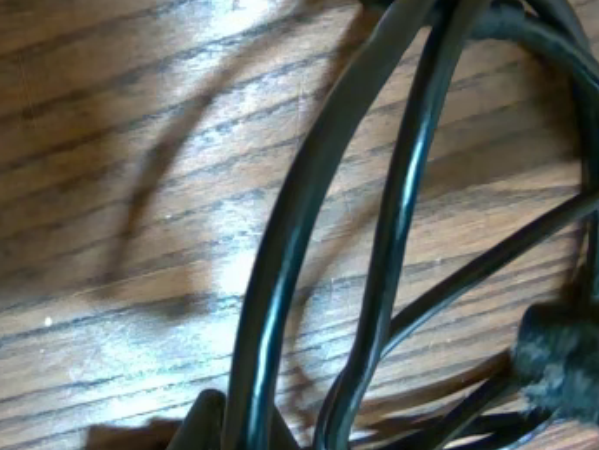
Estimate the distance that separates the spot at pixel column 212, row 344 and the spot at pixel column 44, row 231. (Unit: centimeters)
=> ~4.0 cm
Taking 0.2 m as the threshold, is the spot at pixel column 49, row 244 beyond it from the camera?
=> no
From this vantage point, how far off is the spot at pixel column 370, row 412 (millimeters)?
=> ~135 mm
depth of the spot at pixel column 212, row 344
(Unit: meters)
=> ~0.112 m
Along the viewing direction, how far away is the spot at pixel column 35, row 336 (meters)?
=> ~0.098 m
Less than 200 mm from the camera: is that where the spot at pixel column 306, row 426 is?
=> yes
